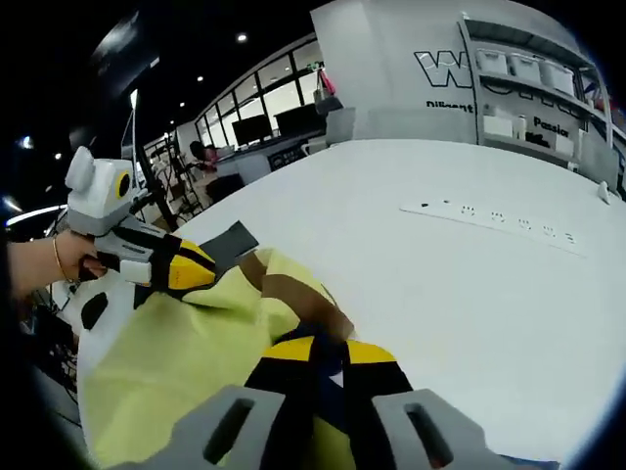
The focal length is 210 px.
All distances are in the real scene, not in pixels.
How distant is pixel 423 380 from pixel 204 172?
327.0 cm

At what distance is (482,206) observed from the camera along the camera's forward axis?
219 millimetres

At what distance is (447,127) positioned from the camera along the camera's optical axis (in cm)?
66.1

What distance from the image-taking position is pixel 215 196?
7.526ft

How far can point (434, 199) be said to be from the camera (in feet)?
0.849

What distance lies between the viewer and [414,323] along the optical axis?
124mm

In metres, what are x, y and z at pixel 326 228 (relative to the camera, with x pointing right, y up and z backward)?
(0.001, 0.020, -0.251)

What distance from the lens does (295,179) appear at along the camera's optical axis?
470 millimetres

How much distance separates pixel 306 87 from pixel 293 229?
358.5 cm

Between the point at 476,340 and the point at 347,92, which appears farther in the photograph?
the point at 347,92

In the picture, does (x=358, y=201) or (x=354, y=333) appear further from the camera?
(x=358, y=201)

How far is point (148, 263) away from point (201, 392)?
0.112 m

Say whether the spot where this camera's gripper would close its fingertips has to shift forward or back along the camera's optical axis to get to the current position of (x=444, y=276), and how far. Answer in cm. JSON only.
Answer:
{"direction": "forward", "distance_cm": 2.1}

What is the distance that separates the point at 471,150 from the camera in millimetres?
481

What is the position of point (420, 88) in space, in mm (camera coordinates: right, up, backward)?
(1041, 1722, -1601)

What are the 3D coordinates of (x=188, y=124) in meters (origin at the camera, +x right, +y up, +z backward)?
(-3.981, 3.491, -4.230)

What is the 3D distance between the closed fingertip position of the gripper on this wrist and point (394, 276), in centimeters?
6.6

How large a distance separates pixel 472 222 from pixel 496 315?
130 mm

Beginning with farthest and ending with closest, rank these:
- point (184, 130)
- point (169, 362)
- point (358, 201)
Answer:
point (184, 130) > point (358, 201) > point (169, 362)

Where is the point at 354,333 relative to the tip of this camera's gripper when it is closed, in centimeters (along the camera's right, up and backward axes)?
(0.8, -0.4, -0.2)

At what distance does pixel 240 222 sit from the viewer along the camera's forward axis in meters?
0.325

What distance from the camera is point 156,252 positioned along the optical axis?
5.78 inches

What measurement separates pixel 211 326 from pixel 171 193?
16.420 feet

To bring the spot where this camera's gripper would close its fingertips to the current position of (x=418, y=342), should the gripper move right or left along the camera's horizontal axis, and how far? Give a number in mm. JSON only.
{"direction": "right", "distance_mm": 48}

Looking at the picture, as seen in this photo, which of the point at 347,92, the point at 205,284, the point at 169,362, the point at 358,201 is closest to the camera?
the point at 169,362

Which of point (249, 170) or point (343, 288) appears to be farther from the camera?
point (249, 170)

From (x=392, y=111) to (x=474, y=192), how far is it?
2.434 ft
